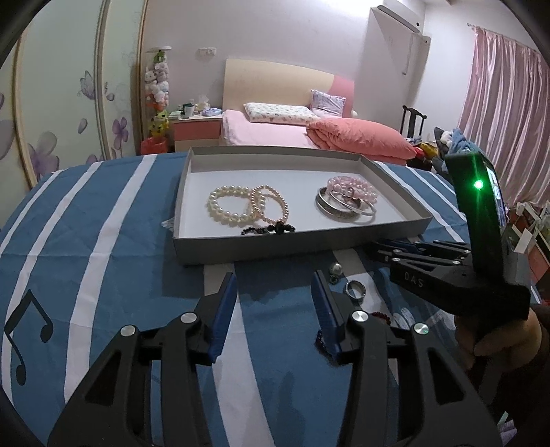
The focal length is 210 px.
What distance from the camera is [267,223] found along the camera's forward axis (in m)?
0.234

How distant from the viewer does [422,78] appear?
1.928 meters

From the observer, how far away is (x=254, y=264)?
19.0 centimetres

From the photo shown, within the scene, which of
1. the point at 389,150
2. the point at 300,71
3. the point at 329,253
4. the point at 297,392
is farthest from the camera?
the point at 300,71

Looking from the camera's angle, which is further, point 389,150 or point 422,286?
point 389,150

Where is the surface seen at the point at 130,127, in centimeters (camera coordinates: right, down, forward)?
(-131.2, -87.1, 145.4)

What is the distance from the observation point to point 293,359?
12.7 cm

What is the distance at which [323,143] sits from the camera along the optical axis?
1347mm

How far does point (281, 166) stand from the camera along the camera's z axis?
346 mm

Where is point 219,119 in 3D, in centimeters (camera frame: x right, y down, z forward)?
(-48.4, -90.7, 166.3)

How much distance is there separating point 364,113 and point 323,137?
1526 mm

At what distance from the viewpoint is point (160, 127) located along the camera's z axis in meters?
1.631

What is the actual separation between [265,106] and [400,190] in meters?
1.876

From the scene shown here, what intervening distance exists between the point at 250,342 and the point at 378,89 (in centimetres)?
303.1

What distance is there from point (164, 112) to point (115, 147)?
2.065 feet

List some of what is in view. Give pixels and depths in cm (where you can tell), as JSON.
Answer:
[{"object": "nightstand", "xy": [196, 128], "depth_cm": 166.4}, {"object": "grey tray", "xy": [295, 241], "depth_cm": 18.6}, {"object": "pearl earring", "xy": [334, 269], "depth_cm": 18.7}, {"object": "pink bead bracelet", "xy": [353, 187]}, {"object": "black bead bracelet", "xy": [272, 228]}, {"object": "bed", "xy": [275, 132], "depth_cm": 149.2}]

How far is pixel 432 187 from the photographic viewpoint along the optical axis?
0.441 meters
